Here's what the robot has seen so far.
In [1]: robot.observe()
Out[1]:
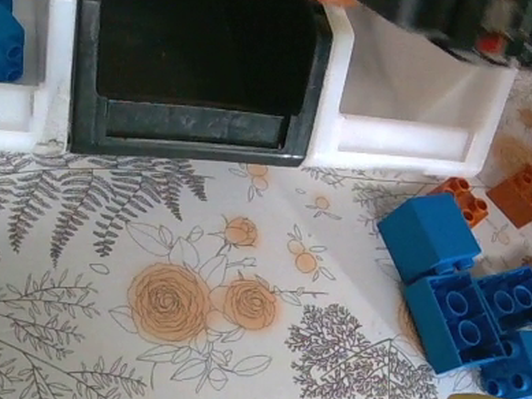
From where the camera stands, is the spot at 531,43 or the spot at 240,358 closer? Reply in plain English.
The spot at 531,43, it seems.

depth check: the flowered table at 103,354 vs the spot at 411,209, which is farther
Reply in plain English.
That's the spot at 411,209.

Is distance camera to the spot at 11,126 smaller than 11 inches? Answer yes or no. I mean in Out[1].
Yes

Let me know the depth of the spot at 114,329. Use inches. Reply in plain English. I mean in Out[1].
9.0 inches from the camera.

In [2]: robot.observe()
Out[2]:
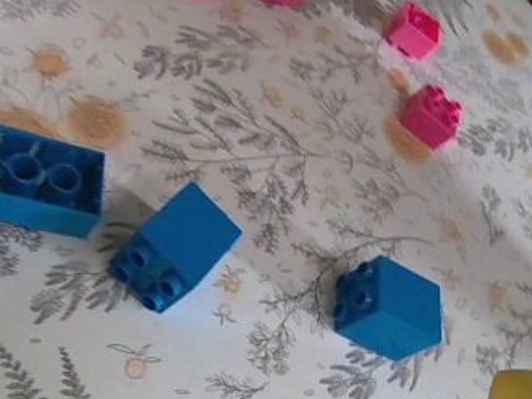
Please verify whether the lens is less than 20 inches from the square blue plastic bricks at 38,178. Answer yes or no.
Yes

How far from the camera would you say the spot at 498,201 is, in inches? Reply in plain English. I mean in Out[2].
Close to 18.0 inches.

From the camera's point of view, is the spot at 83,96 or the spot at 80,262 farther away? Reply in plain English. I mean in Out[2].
That's the spot at 83,96.

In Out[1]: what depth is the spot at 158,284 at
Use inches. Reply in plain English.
It's roughly 9.7 inches from the lens.

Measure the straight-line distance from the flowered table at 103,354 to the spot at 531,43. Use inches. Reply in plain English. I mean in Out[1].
Just about 7.9 inches.

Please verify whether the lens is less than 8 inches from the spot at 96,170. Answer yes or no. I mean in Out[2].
No

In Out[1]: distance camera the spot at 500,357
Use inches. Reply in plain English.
Around 11.0 inches.

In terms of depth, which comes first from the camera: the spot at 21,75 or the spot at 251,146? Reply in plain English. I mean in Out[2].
The spot at 21,75, I think.

